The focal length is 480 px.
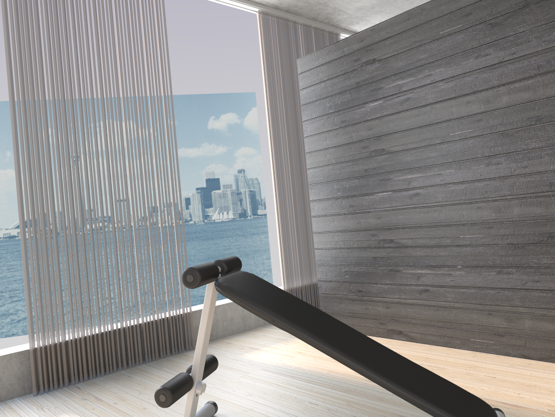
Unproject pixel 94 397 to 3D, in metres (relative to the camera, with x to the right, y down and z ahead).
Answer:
(-1.02, 1.05, 2.68)

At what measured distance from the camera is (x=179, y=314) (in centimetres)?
347

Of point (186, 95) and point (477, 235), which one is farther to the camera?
point (186, 95)

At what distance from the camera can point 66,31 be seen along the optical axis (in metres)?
3.11

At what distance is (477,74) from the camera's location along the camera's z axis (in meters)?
2.76

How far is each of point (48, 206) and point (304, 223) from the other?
220 centimetres

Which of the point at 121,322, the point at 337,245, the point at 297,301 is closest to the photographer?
the point at 297,301

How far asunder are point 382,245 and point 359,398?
1.24 metres

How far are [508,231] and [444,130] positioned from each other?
27.9 inches

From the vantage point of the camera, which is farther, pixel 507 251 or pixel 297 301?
pixel 507 251

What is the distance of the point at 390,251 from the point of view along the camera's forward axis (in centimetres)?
327

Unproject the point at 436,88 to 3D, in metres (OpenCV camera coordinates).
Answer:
(0.98, -0.74, 2.96)

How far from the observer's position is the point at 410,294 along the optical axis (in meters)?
3.17

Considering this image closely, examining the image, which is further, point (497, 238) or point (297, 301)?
point (497, 238)

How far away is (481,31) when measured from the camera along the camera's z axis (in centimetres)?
273

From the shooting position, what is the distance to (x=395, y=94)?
3181mm

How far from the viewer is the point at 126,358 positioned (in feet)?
10.6

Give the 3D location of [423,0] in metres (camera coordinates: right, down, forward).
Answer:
(1.35, -1.91, 4.43)

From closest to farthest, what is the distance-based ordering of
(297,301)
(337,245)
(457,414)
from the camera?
(457,414)
(297,301)
(337,245)

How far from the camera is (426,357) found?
112 inches

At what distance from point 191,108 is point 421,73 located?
30.9 m

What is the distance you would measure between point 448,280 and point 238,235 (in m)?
30.3

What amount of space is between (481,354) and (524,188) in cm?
99
